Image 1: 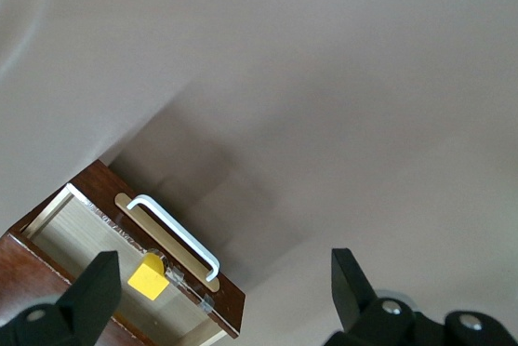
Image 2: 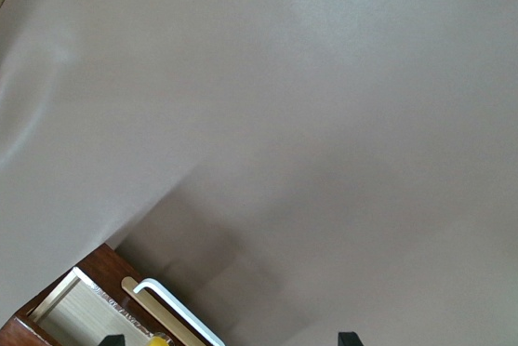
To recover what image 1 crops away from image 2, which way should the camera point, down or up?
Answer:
up
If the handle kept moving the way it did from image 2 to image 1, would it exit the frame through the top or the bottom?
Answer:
the top
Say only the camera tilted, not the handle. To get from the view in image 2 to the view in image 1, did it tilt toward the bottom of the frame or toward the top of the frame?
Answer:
toward the bottom of the frame
